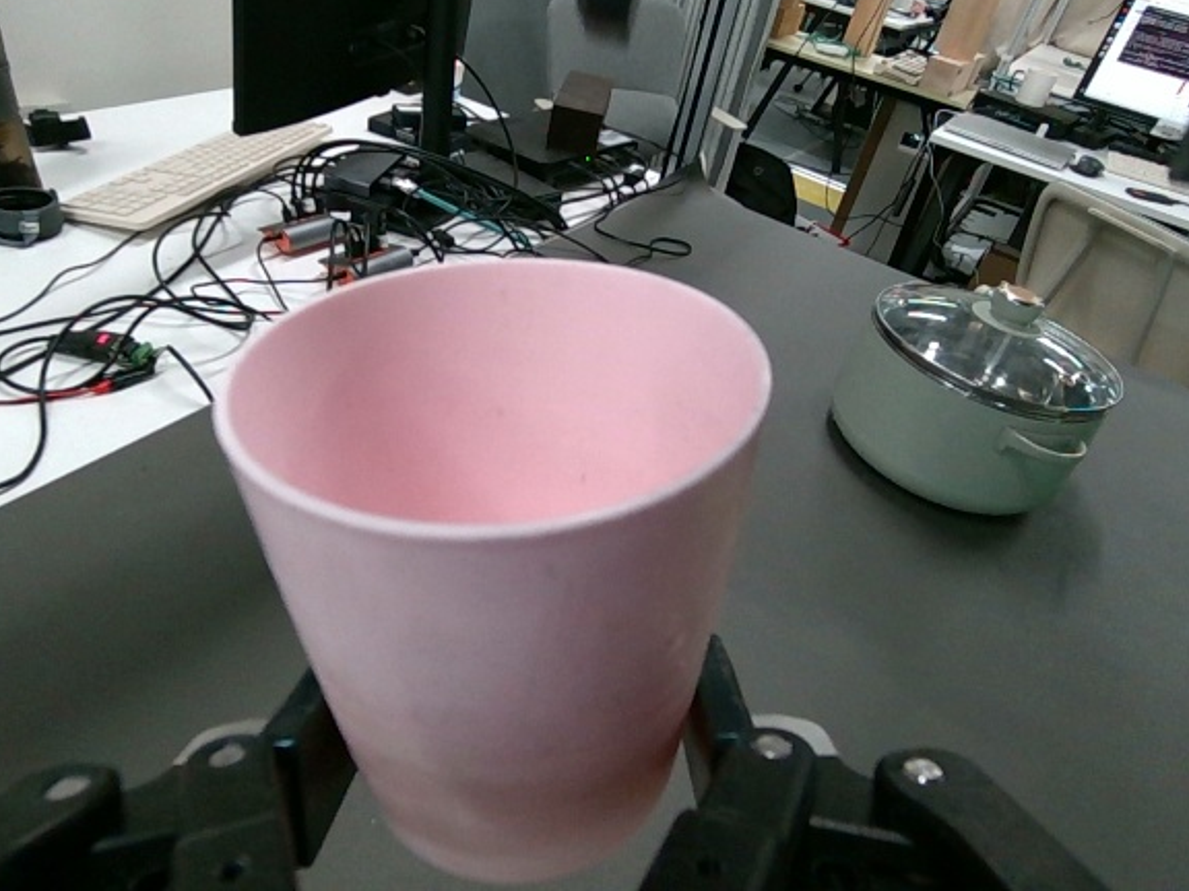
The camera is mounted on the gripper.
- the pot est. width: 21.7 cm.
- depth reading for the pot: 69.9 cm.
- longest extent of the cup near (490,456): 9.2 cm.
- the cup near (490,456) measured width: 6.1 cm.
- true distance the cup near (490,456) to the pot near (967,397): 65.7 cm.
